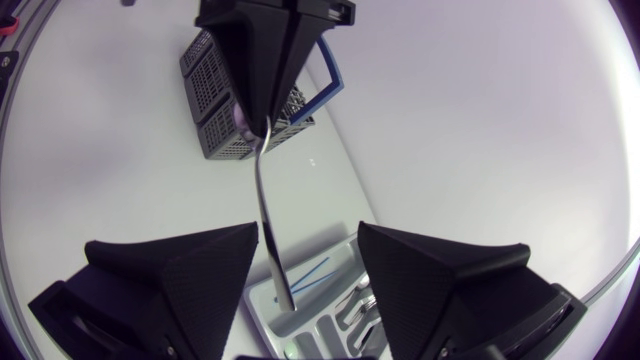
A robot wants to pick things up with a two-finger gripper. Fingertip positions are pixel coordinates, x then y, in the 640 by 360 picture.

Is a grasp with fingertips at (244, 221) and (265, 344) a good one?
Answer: Yes

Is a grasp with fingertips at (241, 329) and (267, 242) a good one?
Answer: Yes

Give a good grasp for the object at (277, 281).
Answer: [[234, 290], [268, 278]]

